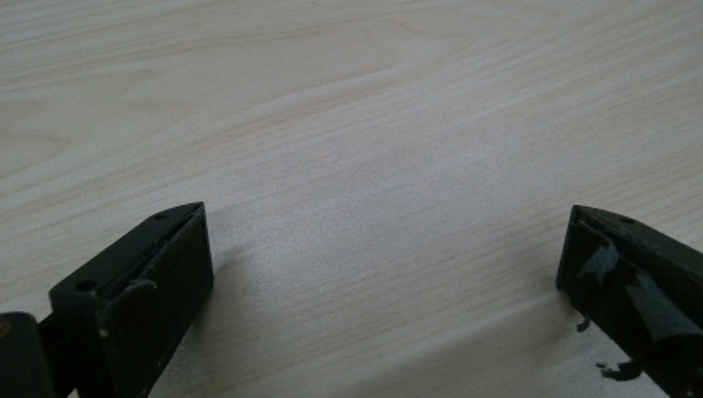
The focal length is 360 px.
Determine the distance from the surface at (547, 327) to the surface at (155, 268). Answer in meters. Digits only.
Answer: 0.09
I'd like to know which is nearer the camera: the surface at (437, 278) or the surface at (612, 24).
Answer: surface at (437, 278)
How do the surface at (380, 184) and the surface at (155, 268) compare, which is closer to the camera?
Answer: surface at (155, 268)
